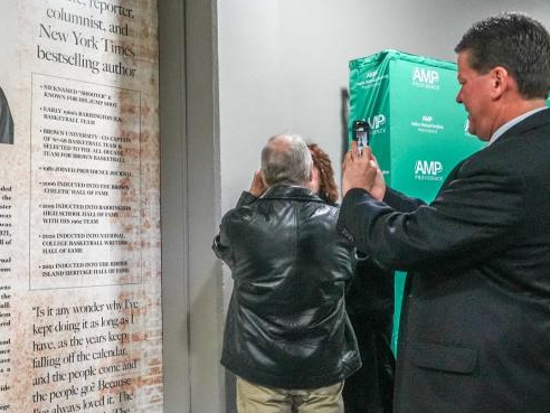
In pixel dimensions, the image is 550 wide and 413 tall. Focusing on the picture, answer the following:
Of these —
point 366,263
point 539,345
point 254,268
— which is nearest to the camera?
point 539,345

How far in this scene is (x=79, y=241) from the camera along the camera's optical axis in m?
2.95

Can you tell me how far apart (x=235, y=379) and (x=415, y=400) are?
171 centimetres

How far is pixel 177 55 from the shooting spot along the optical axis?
3244 millimetres

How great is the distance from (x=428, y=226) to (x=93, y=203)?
1.87 m

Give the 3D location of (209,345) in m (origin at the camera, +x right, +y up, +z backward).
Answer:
(-0.28, -0.59, -3.08)

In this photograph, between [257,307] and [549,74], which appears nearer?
[549,74]

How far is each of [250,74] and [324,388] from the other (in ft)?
4.77

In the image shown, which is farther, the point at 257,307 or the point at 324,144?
the point at 324,144

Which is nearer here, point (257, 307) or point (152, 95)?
point (257, 307)

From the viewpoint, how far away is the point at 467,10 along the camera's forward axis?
4622 millimetres

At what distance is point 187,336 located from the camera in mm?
3177

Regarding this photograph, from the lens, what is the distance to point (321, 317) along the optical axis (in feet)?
8.16

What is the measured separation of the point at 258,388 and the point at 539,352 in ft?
3.99

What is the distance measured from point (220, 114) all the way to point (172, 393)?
1.26 metres

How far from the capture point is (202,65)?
315 centimetres

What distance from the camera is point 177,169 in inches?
127

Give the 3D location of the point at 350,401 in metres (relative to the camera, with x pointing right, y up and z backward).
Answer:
(0.29, -0.75, -2.82)

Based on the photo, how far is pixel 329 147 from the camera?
380 cm

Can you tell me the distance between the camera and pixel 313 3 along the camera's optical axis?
12.4 feet

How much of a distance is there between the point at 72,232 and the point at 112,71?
2.44 ft

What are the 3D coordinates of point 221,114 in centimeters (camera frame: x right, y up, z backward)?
(-23, 40, -308)

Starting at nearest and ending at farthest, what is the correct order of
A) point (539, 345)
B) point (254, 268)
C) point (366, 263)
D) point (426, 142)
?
point (539, 345)
point (254, 268)
point (366, 263)
point (426, 142)
